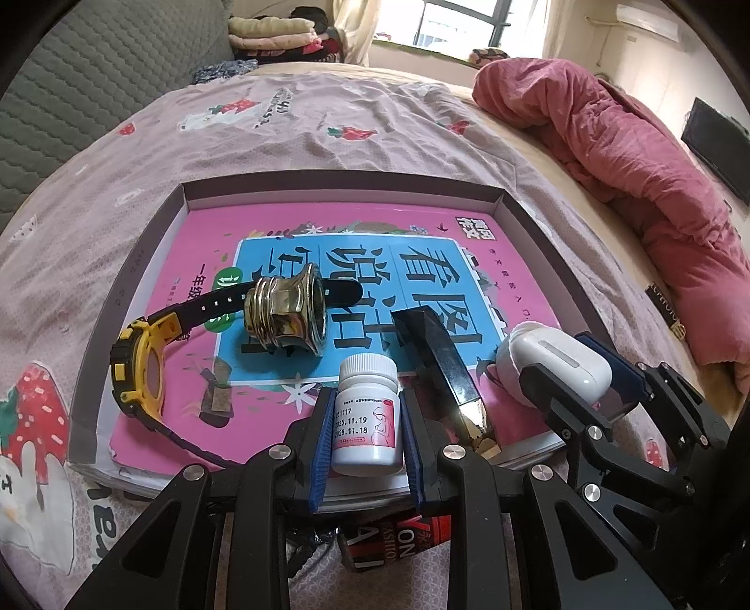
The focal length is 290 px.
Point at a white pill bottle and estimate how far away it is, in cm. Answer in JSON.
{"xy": [368, 413], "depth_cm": 10.0}
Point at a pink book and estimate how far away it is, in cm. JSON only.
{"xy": [375, 230], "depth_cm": 21.4}
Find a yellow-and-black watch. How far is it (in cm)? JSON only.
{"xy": [141, 371], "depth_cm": 8.9}
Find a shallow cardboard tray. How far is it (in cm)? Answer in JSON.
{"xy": [328, 180], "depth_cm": 21.8}
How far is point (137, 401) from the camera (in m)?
0.084
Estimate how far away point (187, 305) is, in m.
0.122
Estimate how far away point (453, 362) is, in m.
0.126
